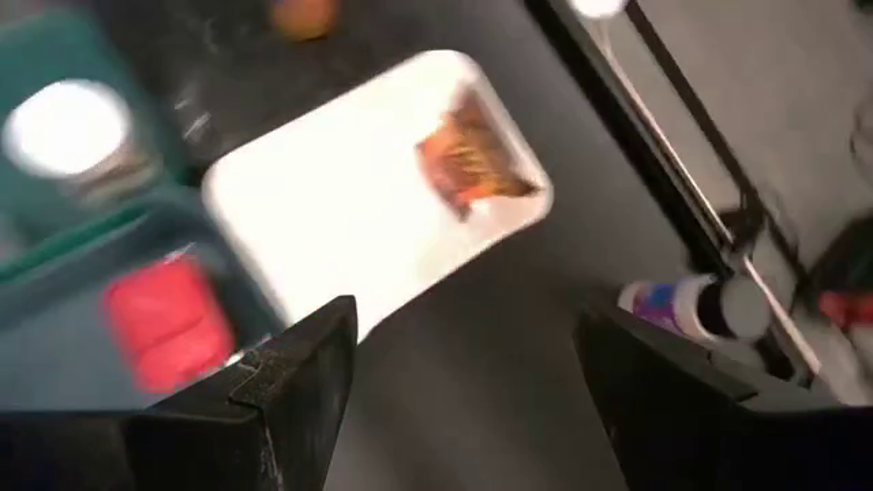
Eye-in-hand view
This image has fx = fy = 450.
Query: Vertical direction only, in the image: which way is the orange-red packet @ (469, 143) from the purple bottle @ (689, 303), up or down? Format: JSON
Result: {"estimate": "up"}
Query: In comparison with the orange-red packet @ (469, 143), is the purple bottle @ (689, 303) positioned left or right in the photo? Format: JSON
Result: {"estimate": "right"}
